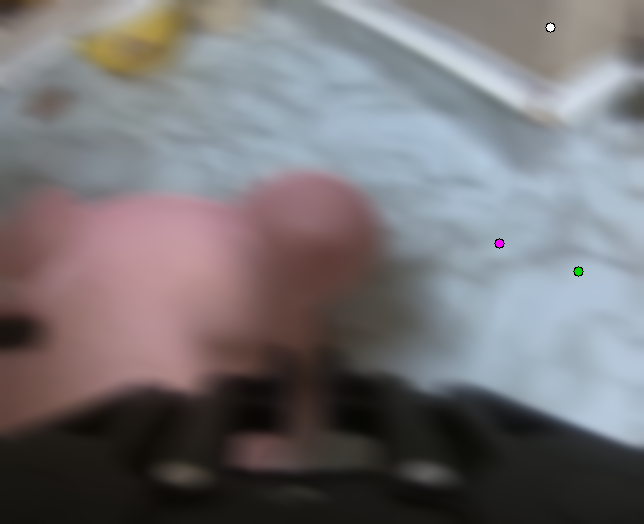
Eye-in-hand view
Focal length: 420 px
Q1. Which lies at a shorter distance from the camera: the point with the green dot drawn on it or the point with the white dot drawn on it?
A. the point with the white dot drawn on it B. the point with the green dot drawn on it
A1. A.

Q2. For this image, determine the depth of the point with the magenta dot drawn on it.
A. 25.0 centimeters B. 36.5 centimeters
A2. A.

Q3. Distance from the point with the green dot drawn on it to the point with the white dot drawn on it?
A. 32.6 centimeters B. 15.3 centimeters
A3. B.

